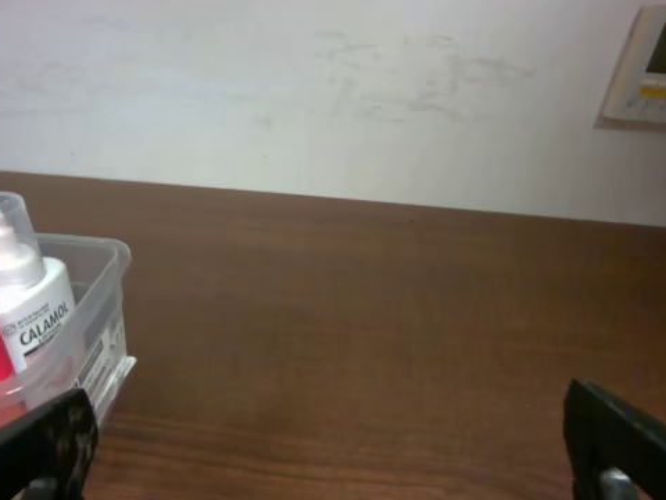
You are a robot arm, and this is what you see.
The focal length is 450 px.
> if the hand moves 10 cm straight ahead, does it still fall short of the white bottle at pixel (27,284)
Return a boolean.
True
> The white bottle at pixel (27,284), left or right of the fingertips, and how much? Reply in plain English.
The off-center distance of the white bottle at pixel (27,284) from the gripper centerline is 6 in left.
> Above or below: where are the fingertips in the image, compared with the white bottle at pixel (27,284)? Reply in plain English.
The fingertips appear below the white bottle at pixel (27,284) in the image.
